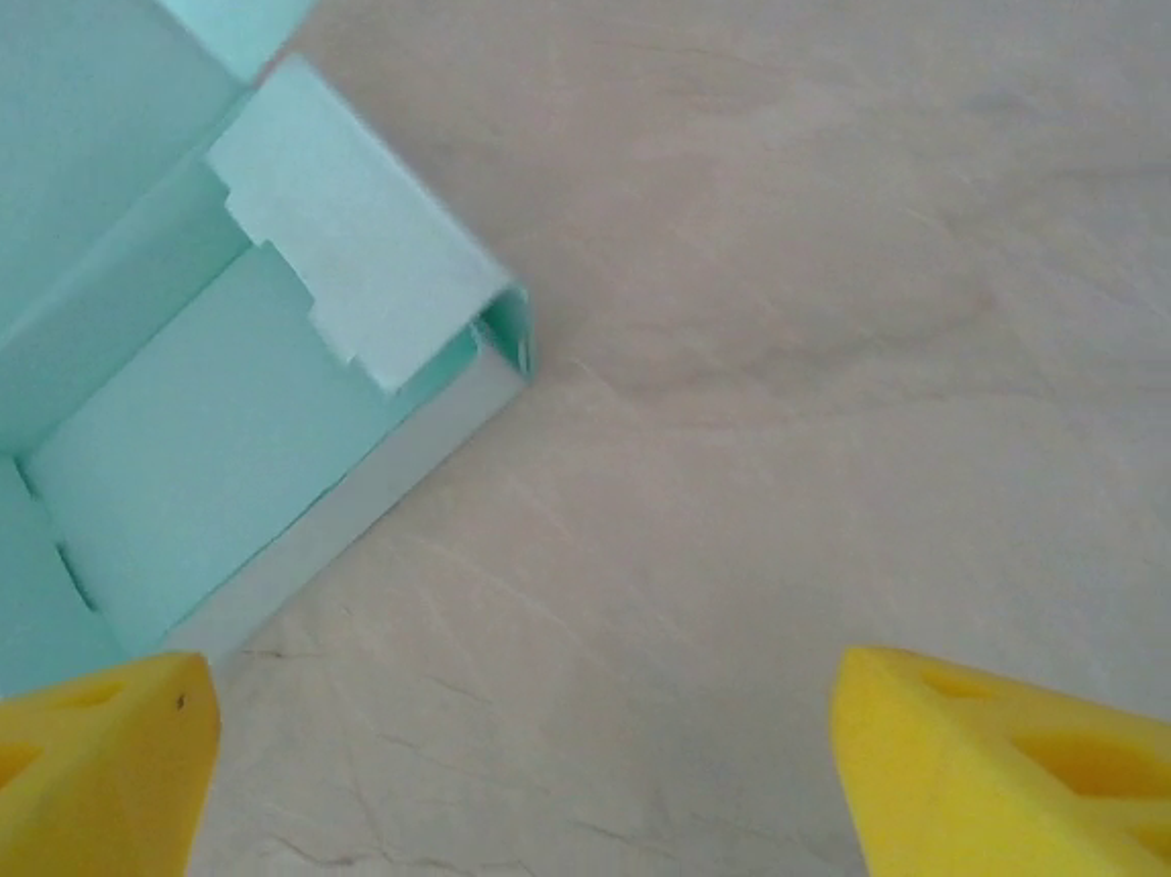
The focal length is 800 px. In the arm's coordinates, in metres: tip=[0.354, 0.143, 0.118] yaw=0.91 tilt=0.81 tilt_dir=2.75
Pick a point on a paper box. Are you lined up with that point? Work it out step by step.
Paper box: pixel (180, 331)
Spot straight below the gripper: (641, 668)
Error right in the image ≈ -0.138 m
Error up in the image ≈ 0.101 m
Image right, in the arm's axes = (cos(yaw), sin(yaw)) = (cos(0.91), sin(0.91)) = (0.614, 0.790)
Image up, in the arm's axes = (-sin(yaw), cos(yaw)) = (-0.790, 0.614)
Move = error right * image right + error up * image up = -0.138 * (0.614, 0.790) + 0.101 * (-0.790, 0.614) = (-0.165, -0.047) m
New position = tip + move = (0.354, 0.143) + (-0.165, -0.047) = (0.189, 0.096) m
Distance to move = sqrt((-0.165)^2 + (-0.047)^2) = 0.172 m
Lined up (within 0.02 m)? 0.172 >= 0.02, so no
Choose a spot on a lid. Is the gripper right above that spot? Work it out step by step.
Lid: pixel (62, 45)
Spot straight below the gripper: (641, 668)
Error right in the image ≈ -0.111 m
Error up in the image ≈ 0.135 m
Image right, in the arm's axes = (cos(yaw), sin(yaw)) = (cos(0.91), sin(0.91)) = (0.614, 0.790)
Image up, in the arm's axes = (-sin(yaw), cos(yaw)) = (-0.790, 0.614)
Move = error right * image right + error up * image up = -0.111 * (0.614, 0.790) + 0.135 * (-0.790, 0.614) = (-0.175, -0.005) m
New position = tip + move = (0.354, 0.143) + (-0.175, -0.005) = (0.179, 0.138) m
Distance to move = sqrt((-0.175)^2 + (-0.005)^2) = 0.175 m
Lined up (within 0.02 m)? 0.175 >= 0.02, so no
